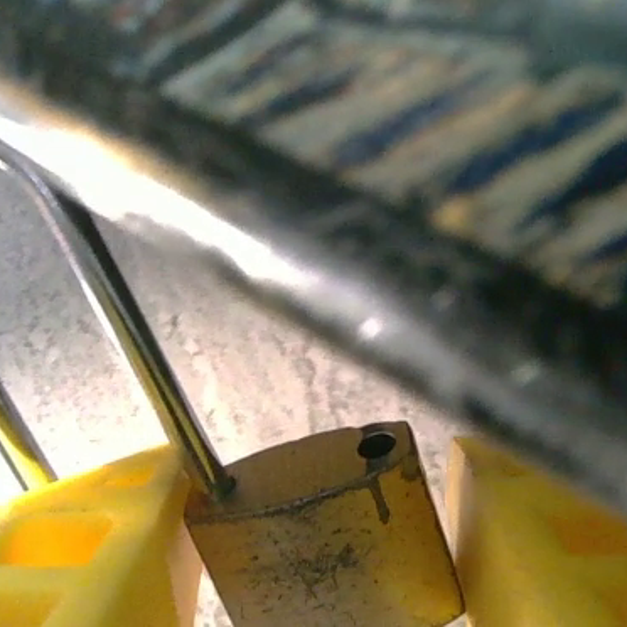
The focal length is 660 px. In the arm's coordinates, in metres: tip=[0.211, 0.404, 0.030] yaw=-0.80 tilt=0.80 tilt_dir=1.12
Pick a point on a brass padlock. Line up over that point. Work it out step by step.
Brass padlock: at (324, 538)
Going straight down, the gripper lands at: (328, 472)
Error right in the image ≈ 0.004 m
Error up in the image ≈ -0.006 m
Image right, in the arm's axes = (cos(yaw), sin(yaw)) = (cos(-0.80), sin(-0.80)) = (0.697, -0.717)
Image up, in the arm's axes = (-sin(yaw), cos(yaw)) = (0.717, 0.697)
Move = error right × image right + error up × image up = 0.004 × (0.697, -0.717) + (-0.006) × (0.717, 0.697) = (-0.002, -0.007) m
Goal = tip + move = (0.211, 0.404) + (-0.002, -0.007) = (0.209, 0.397) m
Length of the move = √((-0.002)² + (-0.007)²) = 0.007 m
Lined up already (within 0.02 m)? 0.007 < 0.02, so yes
